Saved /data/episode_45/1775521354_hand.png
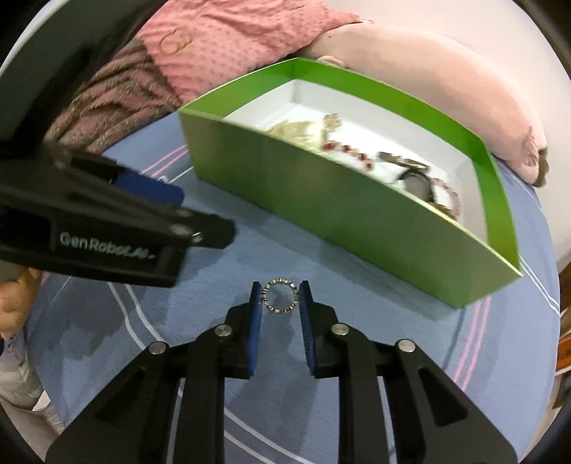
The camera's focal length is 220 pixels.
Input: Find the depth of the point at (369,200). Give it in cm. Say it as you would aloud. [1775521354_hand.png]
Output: eleven centimetres
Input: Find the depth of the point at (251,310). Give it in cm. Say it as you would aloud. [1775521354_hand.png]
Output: nine centimetres
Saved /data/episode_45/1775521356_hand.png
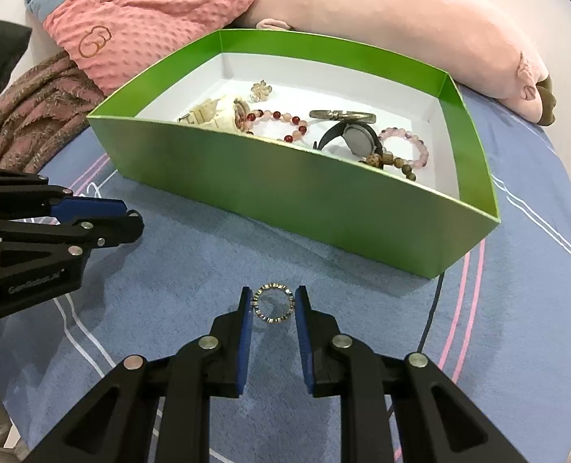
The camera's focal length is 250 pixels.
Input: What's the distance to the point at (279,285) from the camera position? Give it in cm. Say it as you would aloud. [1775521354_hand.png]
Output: fourteen centimetres
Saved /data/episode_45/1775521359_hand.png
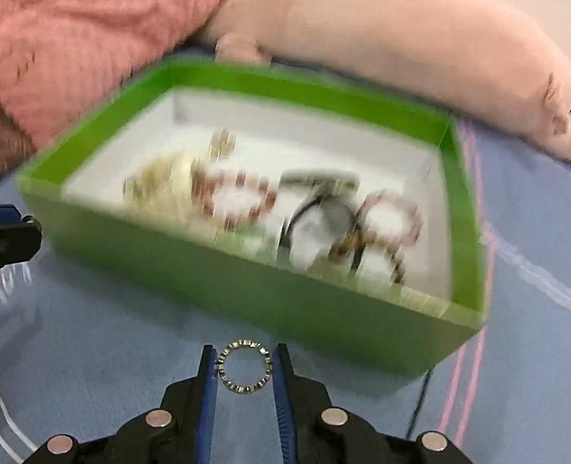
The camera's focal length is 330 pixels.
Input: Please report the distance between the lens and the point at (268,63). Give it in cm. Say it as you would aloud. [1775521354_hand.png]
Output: thirty-seven centimetres
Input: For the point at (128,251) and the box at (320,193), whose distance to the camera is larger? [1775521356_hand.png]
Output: the point at (128,251)
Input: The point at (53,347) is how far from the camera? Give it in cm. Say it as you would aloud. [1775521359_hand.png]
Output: sixteen centimetres
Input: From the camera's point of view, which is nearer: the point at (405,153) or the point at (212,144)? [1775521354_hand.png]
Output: the point at (212,144)
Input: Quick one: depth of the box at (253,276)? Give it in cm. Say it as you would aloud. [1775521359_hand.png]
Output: fifteen centimetres
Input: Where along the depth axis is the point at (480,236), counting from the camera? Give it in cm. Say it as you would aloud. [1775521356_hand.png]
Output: ten centimetres
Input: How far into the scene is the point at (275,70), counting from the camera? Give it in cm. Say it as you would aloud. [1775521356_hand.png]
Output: twenty-six centimetres
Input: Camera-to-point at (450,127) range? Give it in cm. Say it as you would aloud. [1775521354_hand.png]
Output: eighteen centimetres
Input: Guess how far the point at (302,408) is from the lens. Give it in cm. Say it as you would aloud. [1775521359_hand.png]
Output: eight centimetres
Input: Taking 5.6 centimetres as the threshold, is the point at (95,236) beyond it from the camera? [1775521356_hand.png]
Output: yes
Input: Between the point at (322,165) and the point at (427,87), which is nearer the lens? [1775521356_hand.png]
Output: the point at (322,165)
